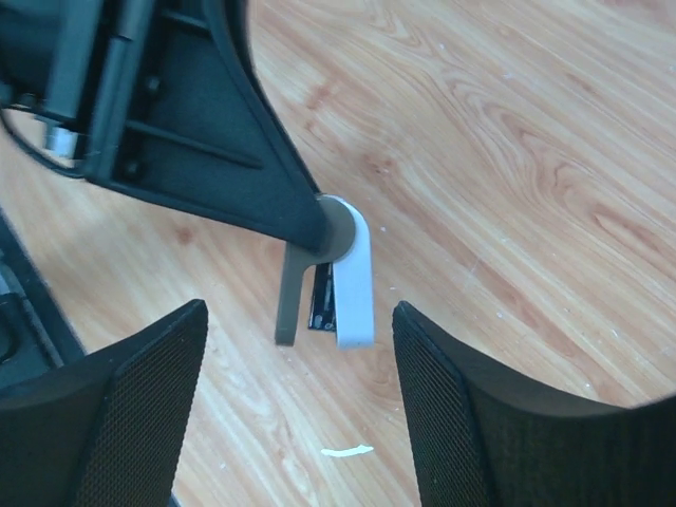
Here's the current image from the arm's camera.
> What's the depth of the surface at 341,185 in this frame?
roughly 372 mm
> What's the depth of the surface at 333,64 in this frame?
roughly 415 mm
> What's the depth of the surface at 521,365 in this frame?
roughly 311 mm
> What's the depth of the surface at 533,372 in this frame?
roughly 309 mm
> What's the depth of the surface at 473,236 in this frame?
roughly 346 mm
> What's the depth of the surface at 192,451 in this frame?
roughly 313 mm
